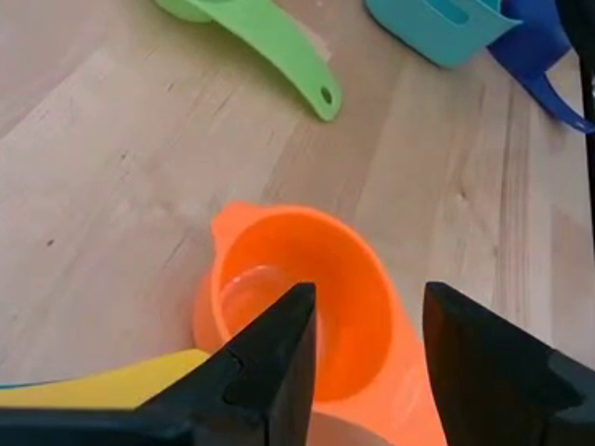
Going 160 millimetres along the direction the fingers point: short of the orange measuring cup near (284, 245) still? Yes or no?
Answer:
no
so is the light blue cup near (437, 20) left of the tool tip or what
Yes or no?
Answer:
no
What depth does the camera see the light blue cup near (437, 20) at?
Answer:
340 millimetres
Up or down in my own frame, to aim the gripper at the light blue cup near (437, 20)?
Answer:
up
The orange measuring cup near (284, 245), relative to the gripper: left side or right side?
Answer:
left
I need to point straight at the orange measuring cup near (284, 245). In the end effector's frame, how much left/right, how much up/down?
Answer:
left 24 millimetres, down 26 millimetres
